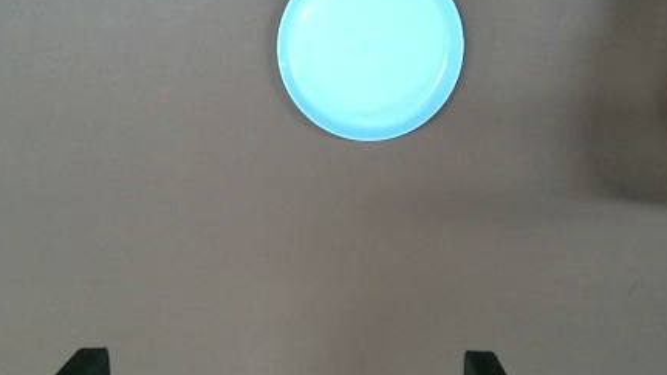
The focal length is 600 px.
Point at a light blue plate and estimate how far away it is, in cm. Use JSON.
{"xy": [372, 28], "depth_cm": 60.8}
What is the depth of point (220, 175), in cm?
65.0
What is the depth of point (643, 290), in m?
0.664
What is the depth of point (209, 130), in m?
0.641
